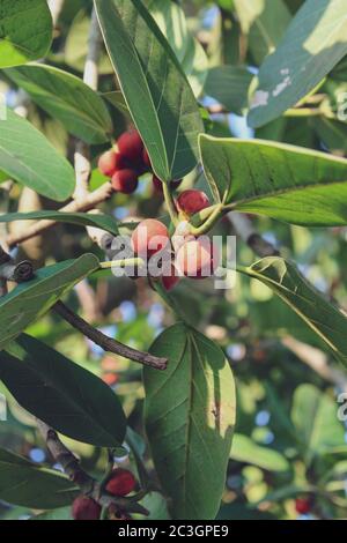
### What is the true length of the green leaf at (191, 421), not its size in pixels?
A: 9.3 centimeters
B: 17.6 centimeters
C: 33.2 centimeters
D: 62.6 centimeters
A

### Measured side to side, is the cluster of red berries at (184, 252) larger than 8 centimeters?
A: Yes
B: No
B

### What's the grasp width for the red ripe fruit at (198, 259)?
1.6 centimeters

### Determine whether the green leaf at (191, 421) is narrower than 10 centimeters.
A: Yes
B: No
A

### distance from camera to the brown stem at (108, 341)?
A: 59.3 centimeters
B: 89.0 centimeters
A

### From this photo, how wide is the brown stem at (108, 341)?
0.6 centimeters

